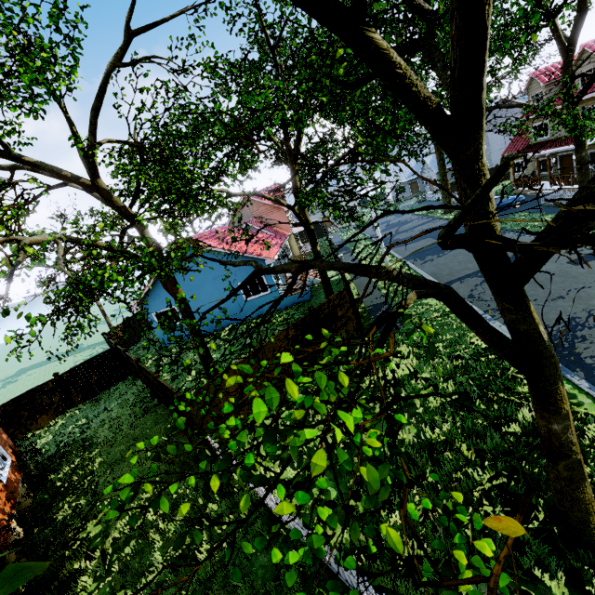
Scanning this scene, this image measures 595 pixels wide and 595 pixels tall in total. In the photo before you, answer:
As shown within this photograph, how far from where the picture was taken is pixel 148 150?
436 inches

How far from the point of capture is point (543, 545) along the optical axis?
5.20 meters

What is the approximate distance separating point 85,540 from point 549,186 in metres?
35.4

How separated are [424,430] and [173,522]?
23.3ft

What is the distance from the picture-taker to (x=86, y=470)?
38.2ft

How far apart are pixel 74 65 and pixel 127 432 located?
13.1m

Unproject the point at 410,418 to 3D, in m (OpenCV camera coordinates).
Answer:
(3.22, 3.45, 8.47)

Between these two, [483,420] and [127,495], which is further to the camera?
[483,420]

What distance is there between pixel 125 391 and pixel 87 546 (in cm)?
998

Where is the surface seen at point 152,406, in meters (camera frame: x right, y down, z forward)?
(-7.09, 5.32, 14.49)

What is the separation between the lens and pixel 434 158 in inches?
1841

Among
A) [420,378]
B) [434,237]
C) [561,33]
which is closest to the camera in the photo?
[420,378]

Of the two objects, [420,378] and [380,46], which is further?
[420,378]

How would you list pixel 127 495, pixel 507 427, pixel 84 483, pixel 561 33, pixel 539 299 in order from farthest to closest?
pixel 561 33
pixel 539 299
pixel 84 483
pixel 507 427
pixel 127 495

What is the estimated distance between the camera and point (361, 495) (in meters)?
2.43

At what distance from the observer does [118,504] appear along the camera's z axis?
2.65 metres

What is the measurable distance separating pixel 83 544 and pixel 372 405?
9232 millimetres

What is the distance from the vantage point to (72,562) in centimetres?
786

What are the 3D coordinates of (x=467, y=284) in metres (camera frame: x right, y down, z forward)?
(8.72, -0.65, 15.29)

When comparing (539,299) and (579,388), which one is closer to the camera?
(579,388)

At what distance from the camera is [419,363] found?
10.4 metres

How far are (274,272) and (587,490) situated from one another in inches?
242

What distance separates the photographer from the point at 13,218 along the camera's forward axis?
814cm
